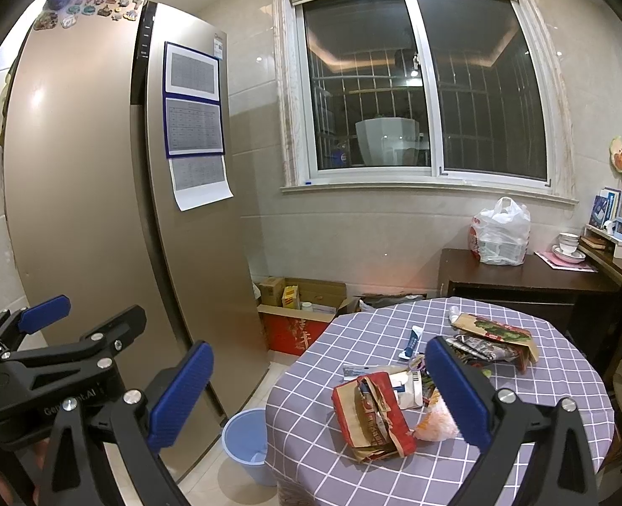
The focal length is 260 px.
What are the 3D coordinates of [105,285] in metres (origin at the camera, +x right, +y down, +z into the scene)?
(-0.547, 0.077, 0.525)

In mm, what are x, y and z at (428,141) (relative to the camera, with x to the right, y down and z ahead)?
(623, -604, 1196)

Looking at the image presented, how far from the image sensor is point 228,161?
1005mm

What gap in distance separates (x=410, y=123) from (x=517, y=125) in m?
0.614

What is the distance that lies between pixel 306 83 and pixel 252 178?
2.177 feet

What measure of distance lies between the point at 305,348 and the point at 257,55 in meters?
1.785

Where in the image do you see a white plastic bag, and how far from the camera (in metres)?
(501, 235), 0.854 metres

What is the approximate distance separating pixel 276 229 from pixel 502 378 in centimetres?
136.8

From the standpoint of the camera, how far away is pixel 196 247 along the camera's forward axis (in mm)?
859

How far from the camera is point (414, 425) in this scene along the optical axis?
0.882ft

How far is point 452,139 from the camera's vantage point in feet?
3.604

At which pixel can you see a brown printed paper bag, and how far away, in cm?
(497,332), 34.1 cm

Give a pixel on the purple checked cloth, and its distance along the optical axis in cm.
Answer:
(358, 483), 20.0 cm

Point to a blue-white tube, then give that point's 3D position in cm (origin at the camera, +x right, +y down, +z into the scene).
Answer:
(411, 342), at (18.1, 16.1, 42.5)

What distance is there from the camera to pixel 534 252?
0.970m

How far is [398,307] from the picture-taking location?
57.4 cm

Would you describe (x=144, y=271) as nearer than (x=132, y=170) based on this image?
No

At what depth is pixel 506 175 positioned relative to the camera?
1.023 metres

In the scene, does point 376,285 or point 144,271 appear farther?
point 376,285

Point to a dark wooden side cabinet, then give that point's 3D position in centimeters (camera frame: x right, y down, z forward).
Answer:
[526,281], at (80.2, 9.4, 71.3)

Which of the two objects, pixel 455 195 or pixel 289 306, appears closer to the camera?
pixel 455 195

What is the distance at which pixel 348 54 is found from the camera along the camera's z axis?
117.6 cm

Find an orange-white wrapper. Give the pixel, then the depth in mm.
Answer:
[436,424], 225 mm
